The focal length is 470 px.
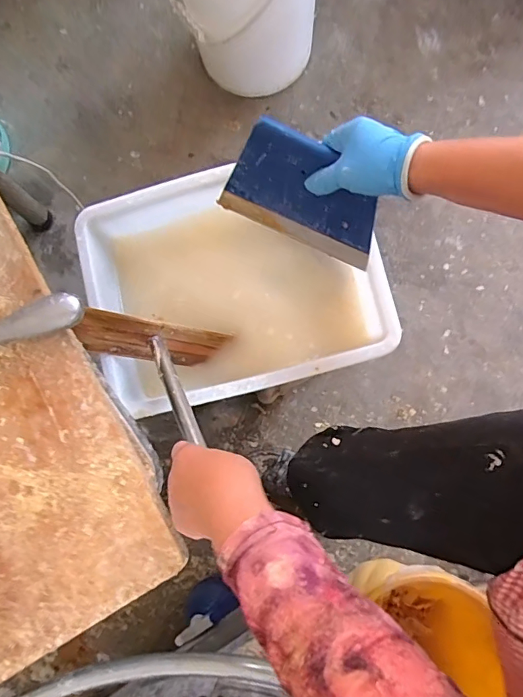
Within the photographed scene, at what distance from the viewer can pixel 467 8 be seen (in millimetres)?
1072

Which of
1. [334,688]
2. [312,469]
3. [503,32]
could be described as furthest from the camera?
[503,32]

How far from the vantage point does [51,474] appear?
41.1cm

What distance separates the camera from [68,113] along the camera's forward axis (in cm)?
113.2

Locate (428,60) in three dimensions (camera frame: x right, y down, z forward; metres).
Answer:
(0.381, -0.655, 1.079)

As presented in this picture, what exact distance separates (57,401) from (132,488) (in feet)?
0.344

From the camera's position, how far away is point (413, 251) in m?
1.003

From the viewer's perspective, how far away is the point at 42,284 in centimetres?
45.4

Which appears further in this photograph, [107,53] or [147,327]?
[107,53]

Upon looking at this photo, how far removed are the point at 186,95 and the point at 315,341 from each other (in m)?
0.798

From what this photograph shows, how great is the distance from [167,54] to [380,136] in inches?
36.26

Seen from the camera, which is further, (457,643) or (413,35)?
(413,35)

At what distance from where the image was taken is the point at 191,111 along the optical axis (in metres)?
1.115

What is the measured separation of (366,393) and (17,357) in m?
0.675

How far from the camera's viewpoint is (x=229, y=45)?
95.9 centimetres

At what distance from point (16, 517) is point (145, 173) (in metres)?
0.853

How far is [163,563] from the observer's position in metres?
0.392

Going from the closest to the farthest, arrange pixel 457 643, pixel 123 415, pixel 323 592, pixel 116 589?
pixel 323 592 < pixel 116 589 < pixel 123 415 < pixel 457 643

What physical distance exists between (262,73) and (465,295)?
2.143ft

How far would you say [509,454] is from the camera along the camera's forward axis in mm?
428

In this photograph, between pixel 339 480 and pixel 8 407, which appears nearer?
pixel 8 407

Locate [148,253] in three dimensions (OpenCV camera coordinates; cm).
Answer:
(-15.4, -12.9, 64.4)

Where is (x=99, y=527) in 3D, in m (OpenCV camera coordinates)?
(-0.139, 0.154, 0.400)
